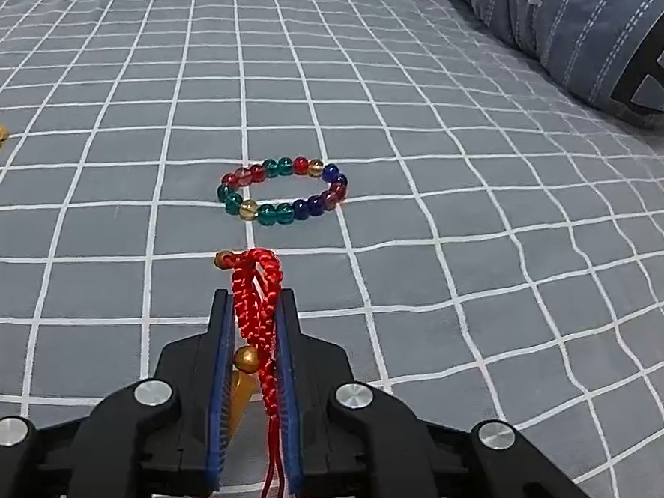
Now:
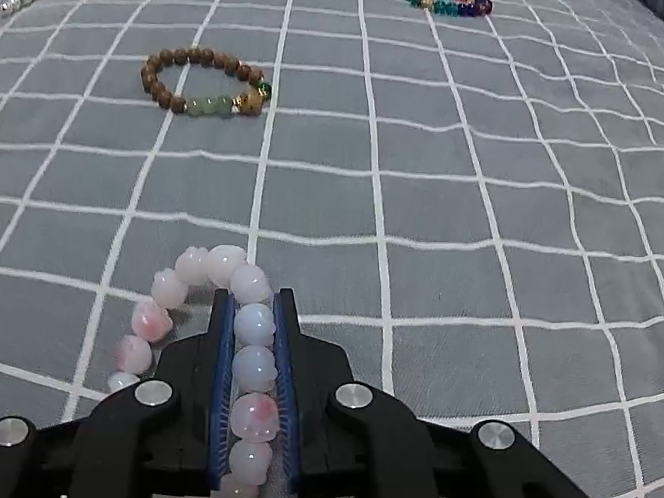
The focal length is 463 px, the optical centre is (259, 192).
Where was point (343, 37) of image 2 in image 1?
[116, 322]
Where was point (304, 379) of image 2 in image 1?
on the gripper
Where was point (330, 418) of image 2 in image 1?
on the gripper
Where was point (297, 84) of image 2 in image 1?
hidden
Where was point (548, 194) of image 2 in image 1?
out of view
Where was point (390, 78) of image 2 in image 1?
hidden
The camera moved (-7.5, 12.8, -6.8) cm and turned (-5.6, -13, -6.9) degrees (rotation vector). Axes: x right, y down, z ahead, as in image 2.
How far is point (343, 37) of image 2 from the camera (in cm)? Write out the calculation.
In image 1: (116, 322)
Lens distortion: too large to triangulate
Estimated depth: about 27.1 cm
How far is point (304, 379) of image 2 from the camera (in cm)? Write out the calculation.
In image 1: it moves with the camera, so can't triangulate
Estimated depth: about 8.0 cm
